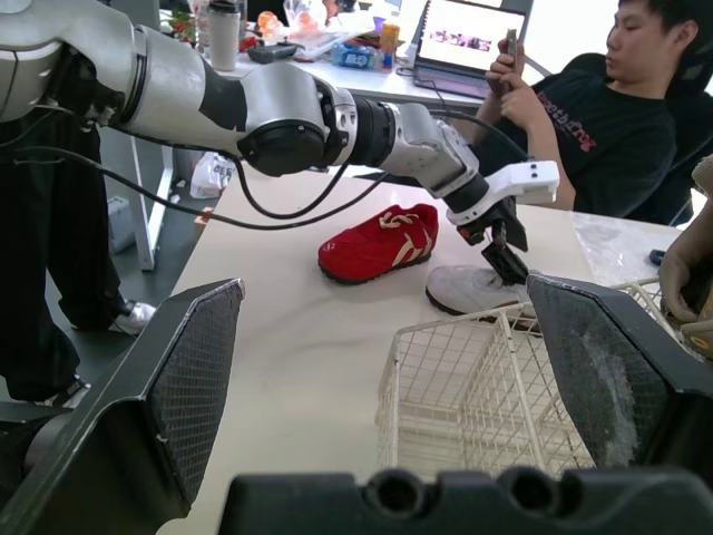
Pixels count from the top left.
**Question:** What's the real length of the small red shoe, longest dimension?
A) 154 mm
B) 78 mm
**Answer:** A) 154 mm

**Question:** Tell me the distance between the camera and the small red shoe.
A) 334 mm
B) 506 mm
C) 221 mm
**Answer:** B) 506 mm

